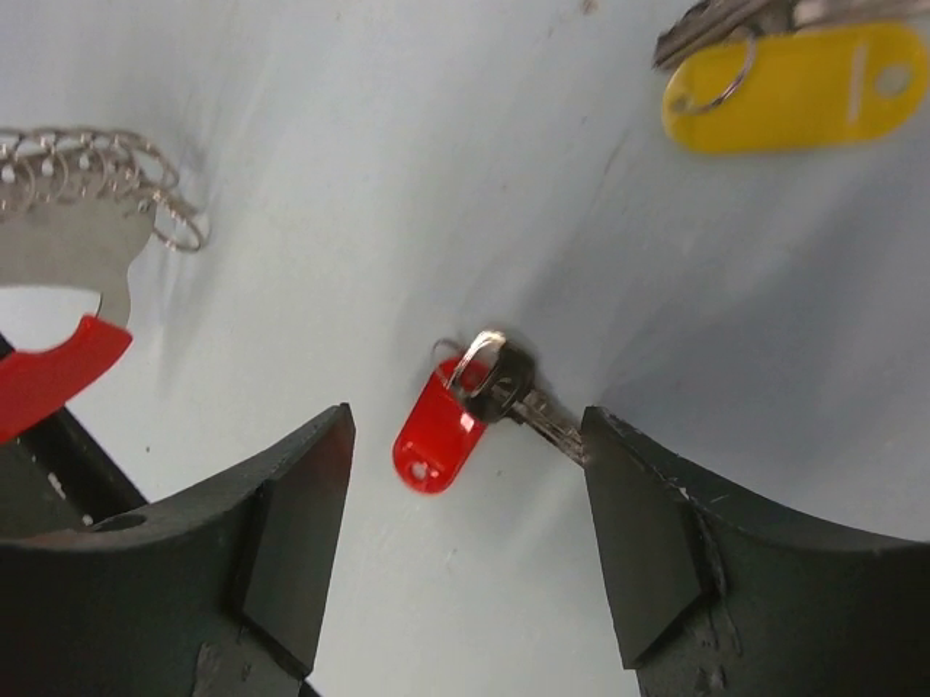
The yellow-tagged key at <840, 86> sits 108 millimetres from the gripper's fingertips.
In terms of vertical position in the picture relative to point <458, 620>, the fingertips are further up.
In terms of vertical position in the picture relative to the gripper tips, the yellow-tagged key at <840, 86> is further up.
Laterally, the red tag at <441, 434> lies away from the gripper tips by 8 millimetres to the left.
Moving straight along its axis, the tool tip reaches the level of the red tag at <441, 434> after 6 millimetres.
